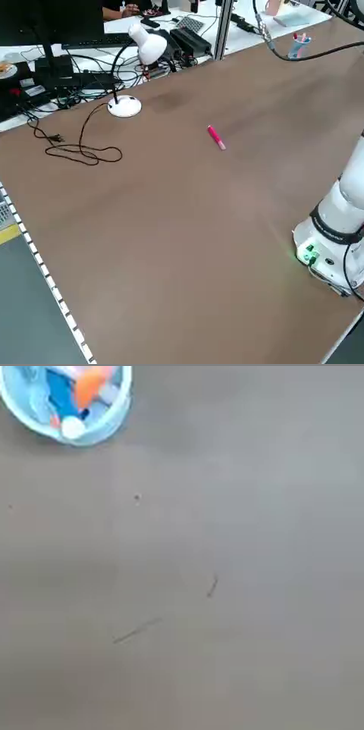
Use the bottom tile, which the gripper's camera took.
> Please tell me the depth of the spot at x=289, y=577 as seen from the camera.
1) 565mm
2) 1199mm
1) 565mm
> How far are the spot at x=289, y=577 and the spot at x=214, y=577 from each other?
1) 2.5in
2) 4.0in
1) 2.5in
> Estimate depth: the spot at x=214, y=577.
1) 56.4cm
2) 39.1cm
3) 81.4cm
1) 56.4cm
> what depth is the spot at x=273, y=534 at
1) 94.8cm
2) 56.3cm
2) 56.3cm
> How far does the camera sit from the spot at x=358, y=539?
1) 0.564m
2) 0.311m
1) 0.564m
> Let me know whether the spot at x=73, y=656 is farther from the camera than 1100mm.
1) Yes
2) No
2) No
